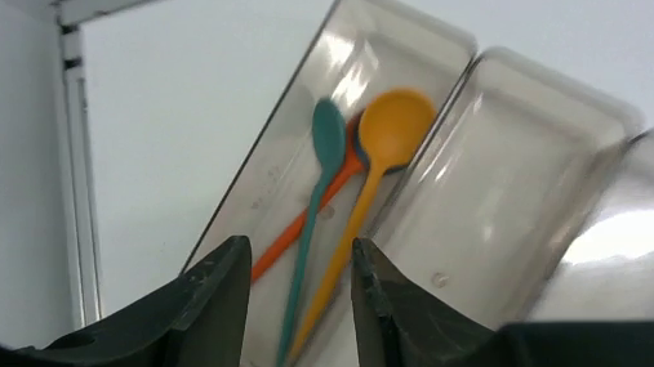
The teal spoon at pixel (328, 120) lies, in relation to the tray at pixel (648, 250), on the left side of it in the image.
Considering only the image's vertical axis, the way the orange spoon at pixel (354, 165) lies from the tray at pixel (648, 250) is up.
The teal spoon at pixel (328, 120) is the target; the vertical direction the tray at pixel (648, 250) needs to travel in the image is up.
